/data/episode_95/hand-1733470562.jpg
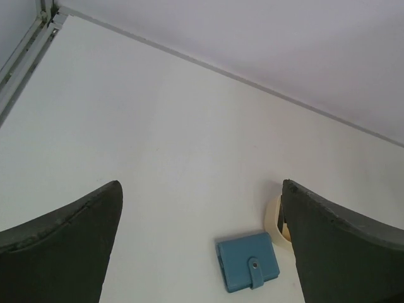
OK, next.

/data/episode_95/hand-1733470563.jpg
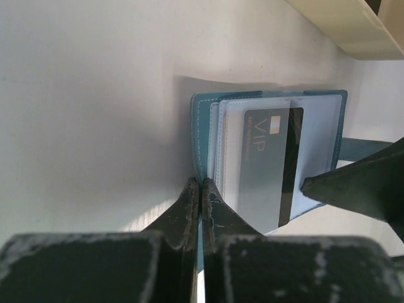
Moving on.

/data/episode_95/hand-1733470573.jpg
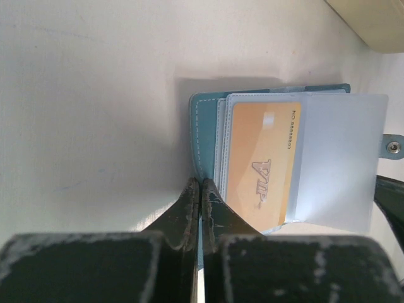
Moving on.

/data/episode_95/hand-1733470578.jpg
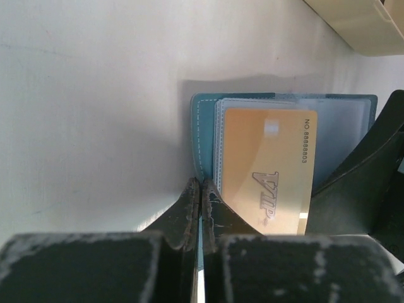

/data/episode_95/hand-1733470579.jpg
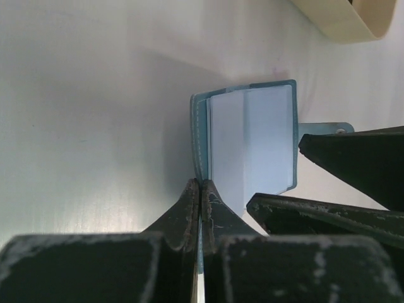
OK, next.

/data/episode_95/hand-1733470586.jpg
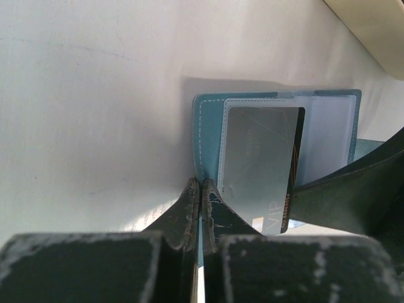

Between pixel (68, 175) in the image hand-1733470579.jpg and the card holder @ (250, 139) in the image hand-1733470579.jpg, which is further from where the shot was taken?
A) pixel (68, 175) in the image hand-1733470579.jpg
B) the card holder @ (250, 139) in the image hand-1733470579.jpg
B) the card holder @ (250, 139) in the image hand-1733470579.jpg
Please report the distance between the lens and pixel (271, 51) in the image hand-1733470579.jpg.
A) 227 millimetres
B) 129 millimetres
A) 227 millimetres
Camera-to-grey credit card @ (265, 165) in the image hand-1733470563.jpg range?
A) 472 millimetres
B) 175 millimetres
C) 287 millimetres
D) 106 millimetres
B) 175 millimetres
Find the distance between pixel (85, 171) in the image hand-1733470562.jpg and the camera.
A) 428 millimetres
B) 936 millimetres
A) 428 millimetres
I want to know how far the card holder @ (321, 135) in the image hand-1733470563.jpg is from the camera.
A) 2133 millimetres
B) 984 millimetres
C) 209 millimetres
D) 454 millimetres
C) 209 millimetres
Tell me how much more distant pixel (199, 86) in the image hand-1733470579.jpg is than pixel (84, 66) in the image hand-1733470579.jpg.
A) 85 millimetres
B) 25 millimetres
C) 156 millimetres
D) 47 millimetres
D) 47 millimetres
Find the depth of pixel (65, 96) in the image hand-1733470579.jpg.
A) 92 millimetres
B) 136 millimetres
B) 136 millimetres
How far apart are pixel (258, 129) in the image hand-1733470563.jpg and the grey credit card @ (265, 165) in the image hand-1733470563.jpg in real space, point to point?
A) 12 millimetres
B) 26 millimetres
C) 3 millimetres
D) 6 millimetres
B) 26 millimetres
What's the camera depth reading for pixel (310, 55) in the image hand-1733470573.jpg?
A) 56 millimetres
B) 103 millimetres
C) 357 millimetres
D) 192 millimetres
D) 192 millimetres
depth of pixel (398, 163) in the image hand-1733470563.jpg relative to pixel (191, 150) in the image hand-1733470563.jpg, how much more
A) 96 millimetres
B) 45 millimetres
B) 45 millimetres
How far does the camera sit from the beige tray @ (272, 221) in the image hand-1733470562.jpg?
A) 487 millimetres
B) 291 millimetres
A) 487 millimetres
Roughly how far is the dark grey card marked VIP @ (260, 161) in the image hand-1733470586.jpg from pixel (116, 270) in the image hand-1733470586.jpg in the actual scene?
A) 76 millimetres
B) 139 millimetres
B) 139 millimetres
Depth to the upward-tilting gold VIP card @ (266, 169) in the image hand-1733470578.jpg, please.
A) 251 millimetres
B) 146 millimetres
B) 146 millimetres
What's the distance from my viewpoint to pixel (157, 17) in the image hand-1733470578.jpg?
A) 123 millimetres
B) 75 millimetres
A) 123 millimetres
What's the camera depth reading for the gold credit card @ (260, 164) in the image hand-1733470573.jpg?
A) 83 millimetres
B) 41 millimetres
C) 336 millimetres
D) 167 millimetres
D) 167 millimetres
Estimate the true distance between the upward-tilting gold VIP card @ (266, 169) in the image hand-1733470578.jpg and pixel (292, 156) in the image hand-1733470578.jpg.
17 millimetres
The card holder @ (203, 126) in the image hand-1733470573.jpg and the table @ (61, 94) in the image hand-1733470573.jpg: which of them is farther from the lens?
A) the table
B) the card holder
B) the card holder
